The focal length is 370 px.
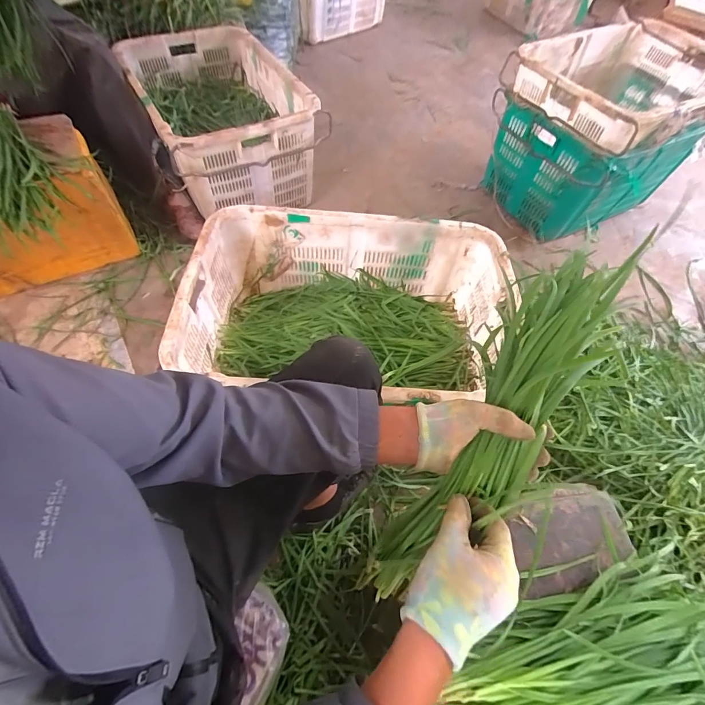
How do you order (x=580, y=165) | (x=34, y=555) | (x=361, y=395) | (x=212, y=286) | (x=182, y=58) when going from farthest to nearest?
(x=182, y=58), (x=580, y=165), (x=212, y=286), (x=361, y=395), (x=34, y=555)

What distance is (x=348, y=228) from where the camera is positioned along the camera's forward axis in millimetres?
886

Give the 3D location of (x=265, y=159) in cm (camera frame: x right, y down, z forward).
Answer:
(-26.3, -58.6, 111.9)

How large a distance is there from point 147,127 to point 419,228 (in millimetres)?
889

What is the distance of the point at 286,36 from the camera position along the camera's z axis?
72.54 inches

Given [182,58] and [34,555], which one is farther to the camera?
[182,58]

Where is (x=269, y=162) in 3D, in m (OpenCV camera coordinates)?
(-0.254, -0.584, 1.132)

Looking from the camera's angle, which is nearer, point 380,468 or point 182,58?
point 380,468

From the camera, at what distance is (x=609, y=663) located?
0.468 metres

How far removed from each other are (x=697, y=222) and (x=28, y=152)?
7.578ft

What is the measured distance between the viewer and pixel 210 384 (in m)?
0.398

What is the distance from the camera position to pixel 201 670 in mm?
339

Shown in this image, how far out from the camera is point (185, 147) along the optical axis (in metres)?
0.974

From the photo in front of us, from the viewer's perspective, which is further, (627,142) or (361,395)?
(627,142)

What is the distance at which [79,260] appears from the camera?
110.3 cm

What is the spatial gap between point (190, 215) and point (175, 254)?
14.1 centimetres

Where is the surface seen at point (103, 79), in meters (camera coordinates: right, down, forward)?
(-0.705, -0.772, 1.044)

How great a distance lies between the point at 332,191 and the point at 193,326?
1035 millimetres

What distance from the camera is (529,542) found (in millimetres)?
600

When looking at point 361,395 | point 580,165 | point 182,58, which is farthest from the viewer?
point 182,58

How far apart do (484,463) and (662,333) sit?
1218 millimetres

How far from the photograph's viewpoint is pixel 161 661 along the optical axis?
0.801 ft

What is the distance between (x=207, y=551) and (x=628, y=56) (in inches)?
85.42
